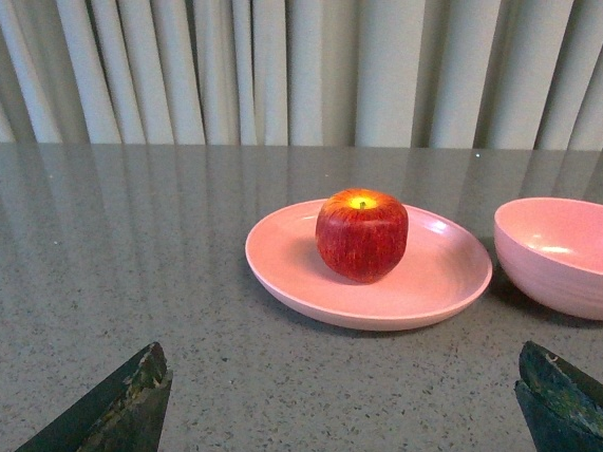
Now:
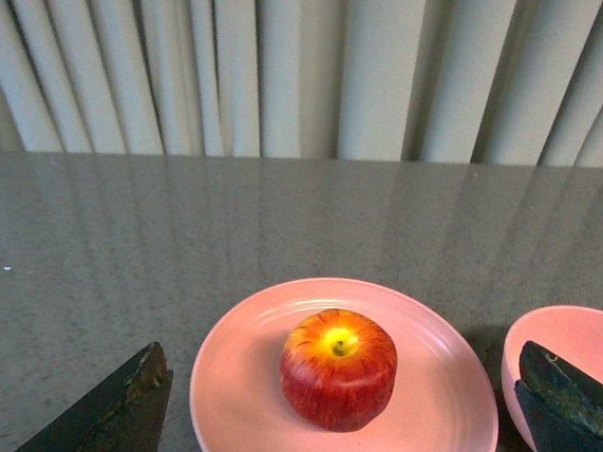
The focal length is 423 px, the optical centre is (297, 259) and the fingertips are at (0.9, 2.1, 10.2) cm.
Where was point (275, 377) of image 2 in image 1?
[310, 258]
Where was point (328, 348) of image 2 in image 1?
[353, 204]
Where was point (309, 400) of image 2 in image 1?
[340, 240]
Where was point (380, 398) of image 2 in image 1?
[396, 238]
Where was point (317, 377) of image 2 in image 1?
[345, 218]
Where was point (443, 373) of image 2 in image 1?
[448, 257]
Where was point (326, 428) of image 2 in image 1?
[354, 272]
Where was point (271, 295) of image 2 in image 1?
[305, 208]
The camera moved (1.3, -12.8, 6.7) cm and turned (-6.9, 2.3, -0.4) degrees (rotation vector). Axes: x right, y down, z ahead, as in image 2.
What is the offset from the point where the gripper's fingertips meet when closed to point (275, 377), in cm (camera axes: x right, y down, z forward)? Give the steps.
Same point in image 1: (310, 258)
Lens distortion: small
With the camera's turn undone = (310, 258) rotated by (6.9, -2.3, 0.4) degrees = (293, 207)
Disparity in y = 207 - 377 = -170 px
Pixels from centre = 207 - 259 = -52 px
Depth = (focal length * move down - pixels from centre * move ahead) / disparity = (423 * (-12.8) - (-52) * 6.7) / (-170) = (-5414.4 - (-348.4)) / (-170) = -5066 / (-170) = 29.8 cm
Right of the camera = (x - centre x) * depth / focal length = (275 - 297) * 29.8 / 423 = -1.5 cm
Down from the camera = (y - centre y) * depth / focal length = (377 - 259) * 29.8 / 423 = 8.3 cm
From the fingertips = (right, down, depth) - fingertips = (-1.5, 8.3, 29.8) - (0.9, 2.1, 10.2) = (-2.4, 6.2, 19.6) cm
If I closed now, would that point be between the fingertips? no
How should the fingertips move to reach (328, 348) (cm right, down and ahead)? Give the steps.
Same point in image 1: (353, 204)
Lens distortion: small
With the camera's turn undone = (353, 204) rotated by (6.9, -2.3, 0.4) degrees = (337, 152)
Disparity in y = 152 - 348 = -196 px
Pixels from centre = 152 - 259 = -107 px
Depth = (focal length * move down - pixels from centre * move ahead) / disparity = (423 * (-12.8) - (-107) * 6.7) / (-196) = (-5414.4 - (-716.9)) / (-196) = -4697.5 / (-196) = 24.0 cm
Right of the camera = (x - centre x) * depth / focal length = (328 - 297) * 24.0 / 423 = 1.8 cm
Down from the camera = (y - centre y) * depth / focal length = (348 - 259) * 24.0 / 423 = 5.0 cm
From the fingertips = (right, down, depth) - fingertips = (1.8, 5.0, 24.0) - (0.9, 2.1, 10.2) = (0.9, 2.9, 13.8) cm
If I closed now, would that point be between the fingertips? no
